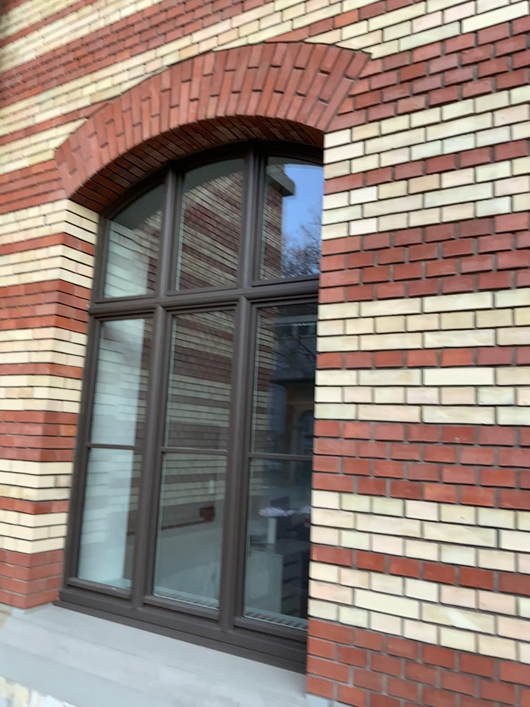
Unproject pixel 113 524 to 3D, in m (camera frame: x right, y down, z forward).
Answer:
(-0.98, 1.16, 3.82)

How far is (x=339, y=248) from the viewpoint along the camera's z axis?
8.21 ft

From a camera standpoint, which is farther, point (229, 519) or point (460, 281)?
point (229, 519)

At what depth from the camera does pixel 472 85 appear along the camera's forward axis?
2311mm

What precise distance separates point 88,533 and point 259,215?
2.27m

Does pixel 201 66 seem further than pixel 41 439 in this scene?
No

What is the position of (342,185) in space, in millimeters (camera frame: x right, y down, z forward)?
(339, -695, 2541)

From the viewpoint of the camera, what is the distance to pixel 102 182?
3.55 metres

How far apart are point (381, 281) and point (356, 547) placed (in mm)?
1046

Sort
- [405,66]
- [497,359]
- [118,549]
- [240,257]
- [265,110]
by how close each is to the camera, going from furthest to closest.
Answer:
[118,549] > [240,257] > [265,110] > [405,66] > [497,359]

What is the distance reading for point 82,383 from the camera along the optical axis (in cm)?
353

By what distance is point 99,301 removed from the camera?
12.0 feet

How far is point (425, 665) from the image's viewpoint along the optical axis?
207 centimetres

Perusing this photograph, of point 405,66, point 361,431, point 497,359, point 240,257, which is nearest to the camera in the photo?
point 497,359

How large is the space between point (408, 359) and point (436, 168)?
77 cm

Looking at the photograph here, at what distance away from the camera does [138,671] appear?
103 inches

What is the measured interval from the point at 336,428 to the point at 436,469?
1.39 feet

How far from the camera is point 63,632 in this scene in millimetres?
2951

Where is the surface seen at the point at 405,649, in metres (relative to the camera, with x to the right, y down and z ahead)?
(0.51, 1.09, 2.11)

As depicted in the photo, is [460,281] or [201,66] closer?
[460,281]

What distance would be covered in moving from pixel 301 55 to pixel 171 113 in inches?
31.1

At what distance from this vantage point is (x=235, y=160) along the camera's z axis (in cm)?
339

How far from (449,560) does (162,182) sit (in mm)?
2667
